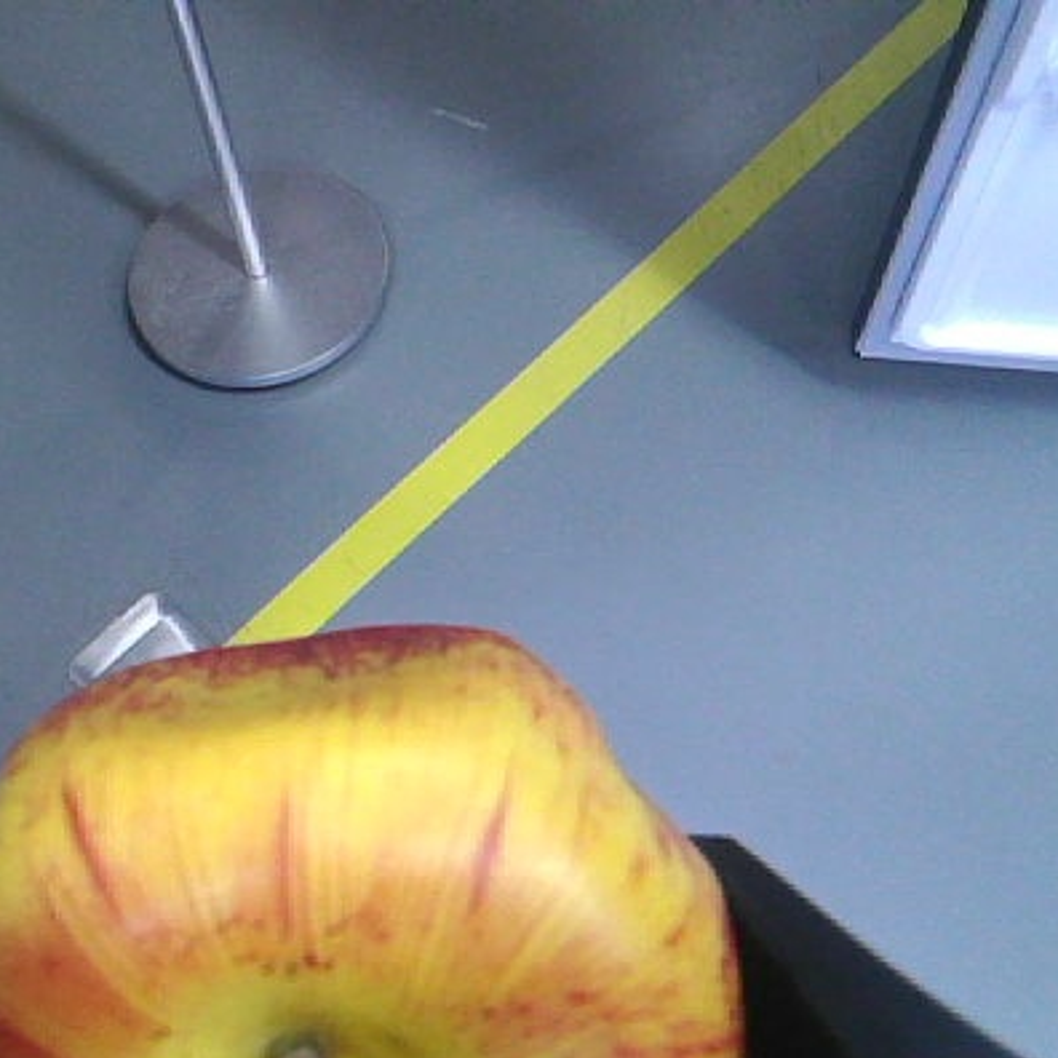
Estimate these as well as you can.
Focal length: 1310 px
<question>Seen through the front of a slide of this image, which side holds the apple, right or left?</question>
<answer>Left.</answer>
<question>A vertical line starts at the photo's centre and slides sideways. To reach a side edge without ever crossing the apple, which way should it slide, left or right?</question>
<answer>Right.</answer>
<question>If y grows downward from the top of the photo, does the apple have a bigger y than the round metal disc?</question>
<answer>Yes.</answer>
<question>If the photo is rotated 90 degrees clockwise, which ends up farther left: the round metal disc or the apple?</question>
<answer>The apple.</answer>
